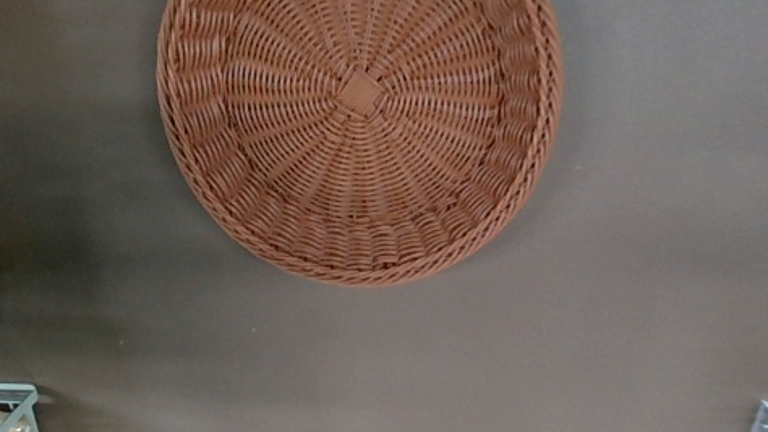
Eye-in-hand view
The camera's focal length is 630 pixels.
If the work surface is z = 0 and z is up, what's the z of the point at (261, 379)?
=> About 0.0 cm.
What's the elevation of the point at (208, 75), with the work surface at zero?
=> About 1.7 cm.
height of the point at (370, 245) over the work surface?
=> About 3.0 cm.
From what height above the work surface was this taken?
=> About 52.8 cm.
